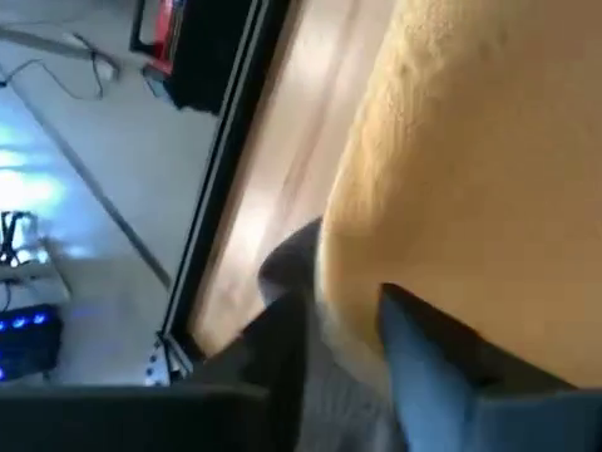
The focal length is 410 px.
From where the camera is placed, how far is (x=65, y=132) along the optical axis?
2.493m

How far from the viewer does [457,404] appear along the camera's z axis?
0.061m

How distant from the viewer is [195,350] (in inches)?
15.93

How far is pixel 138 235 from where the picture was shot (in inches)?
77.41

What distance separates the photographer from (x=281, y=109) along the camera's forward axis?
1.049ft

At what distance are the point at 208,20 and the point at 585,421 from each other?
1132mm

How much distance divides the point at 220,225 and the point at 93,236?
219.9cm

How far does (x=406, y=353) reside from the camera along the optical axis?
0.082 meters

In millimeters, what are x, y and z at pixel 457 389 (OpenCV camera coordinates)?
(24, 25, 61)

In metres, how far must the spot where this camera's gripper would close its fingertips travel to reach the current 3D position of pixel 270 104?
0.251

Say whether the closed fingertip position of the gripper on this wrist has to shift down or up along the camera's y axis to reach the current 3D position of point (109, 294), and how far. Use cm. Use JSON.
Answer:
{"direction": "down", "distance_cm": 34.8}

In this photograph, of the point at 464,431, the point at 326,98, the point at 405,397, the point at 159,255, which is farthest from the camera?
the point at 159,255

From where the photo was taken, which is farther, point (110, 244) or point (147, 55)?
point (110, 244)

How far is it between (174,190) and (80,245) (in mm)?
1053

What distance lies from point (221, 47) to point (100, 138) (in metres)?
1.422

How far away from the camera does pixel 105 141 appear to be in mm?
2137

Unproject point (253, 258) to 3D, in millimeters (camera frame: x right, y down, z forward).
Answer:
(-40, 28, 351)

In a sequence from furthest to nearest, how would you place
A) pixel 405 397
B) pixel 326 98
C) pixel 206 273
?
pixel 206 273 → pixel 326 98 → pixel 405 397

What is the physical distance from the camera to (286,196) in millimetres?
321

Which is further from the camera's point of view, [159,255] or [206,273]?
[159,255]

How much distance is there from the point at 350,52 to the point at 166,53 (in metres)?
0.899

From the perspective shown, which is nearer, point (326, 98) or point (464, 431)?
point (464, 431)

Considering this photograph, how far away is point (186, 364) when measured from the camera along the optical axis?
0.398 m

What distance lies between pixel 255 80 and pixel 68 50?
230.9 cm

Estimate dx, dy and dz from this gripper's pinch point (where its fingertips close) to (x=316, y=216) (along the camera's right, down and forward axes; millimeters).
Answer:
(0, -27, 193)

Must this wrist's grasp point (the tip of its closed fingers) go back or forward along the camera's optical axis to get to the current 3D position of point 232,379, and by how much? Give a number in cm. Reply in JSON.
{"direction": "back", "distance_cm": 5.0}

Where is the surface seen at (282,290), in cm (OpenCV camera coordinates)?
(-1.2, 4.2, 26.6)
